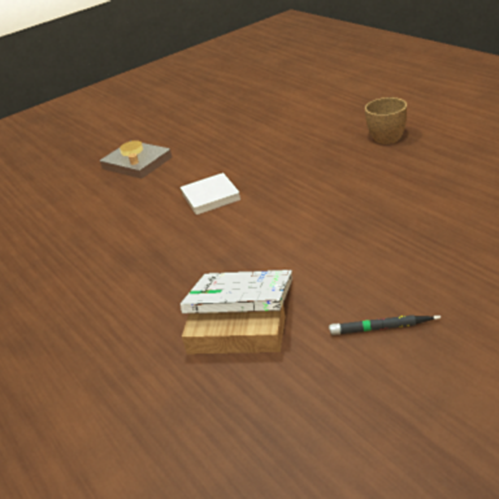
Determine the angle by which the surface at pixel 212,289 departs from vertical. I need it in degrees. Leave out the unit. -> 70
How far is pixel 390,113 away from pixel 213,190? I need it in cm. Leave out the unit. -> 24
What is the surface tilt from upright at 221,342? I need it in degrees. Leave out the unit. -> 2
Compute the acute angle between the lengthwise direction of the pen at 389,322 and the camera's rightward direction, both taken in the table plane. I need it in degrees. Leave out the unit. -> 0
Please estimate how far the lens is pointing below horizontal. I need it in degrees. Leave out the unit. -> 34
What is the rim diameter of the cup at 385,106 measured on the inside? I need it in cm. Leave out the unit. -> 5
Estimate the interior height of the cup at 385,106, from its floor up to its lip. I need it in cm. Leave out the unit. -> 4
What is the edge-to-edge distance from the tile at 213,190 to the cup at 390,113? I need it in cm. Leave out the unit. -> 18
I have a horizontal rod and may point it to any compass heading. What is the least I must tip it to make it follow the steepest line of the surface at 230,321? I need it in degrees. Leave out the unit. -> 0
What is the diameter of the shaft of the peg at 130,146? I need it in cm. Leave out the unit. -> 3
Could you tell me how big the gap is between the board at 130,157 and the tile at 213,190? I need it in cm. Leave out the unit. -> 8
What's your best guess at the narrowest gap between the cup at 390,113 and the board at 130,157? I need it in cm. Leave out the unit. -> 25
